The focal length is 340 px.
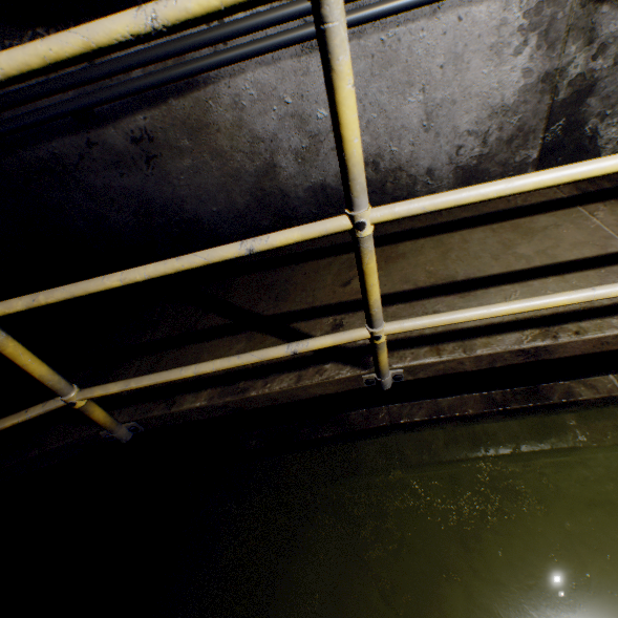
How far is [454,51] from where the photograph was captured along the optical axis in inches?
70.8

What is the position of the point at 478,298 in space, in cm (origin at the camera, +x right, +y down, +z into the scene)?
(80, -5, 157)

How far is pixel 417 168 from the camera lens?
222 cm

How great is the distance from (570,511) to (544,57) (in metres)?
2.41

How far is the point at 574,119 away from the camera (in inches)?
79.7

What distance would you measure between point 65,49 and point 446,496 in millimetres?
2331

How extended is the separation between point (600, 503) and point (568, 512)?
0.17 meters

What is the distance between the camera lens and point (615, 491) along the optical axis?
1710mm

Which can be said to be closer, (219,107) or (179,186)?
(219,107)

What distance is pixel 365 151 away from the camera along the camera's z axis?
7.04ft

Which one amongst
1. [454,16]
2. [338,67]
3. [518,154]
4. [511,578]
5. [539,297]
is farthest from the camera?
[518,154]

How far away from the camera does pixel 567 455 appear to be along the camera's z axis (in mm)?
1859

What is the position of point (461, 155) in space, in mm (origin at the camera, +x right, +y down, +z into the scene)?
(985, -989, 2167)

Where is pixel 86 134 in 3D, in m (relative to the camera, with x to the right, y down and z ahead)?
(-1.28, -1.00, 1.96)

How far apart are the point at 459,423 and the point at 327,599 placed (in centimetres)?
116

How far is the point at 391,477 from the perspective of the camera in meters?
2.01

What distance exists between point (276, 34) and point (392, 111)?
2.48 ft

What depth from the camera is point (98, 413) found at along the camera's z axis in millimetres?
1434

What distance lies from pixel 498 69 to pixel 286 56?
46.0 inches

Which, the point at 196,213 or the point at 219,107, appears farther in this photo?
the point at 196,213

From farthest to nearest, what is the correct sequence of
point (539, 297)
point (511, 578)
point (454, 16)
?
point (454, 16) → point (511, 578) → point (539, 297)

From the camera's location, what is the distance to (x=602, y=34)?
5.74 ft

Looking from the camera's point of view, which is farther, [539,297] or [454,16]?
[454,16]
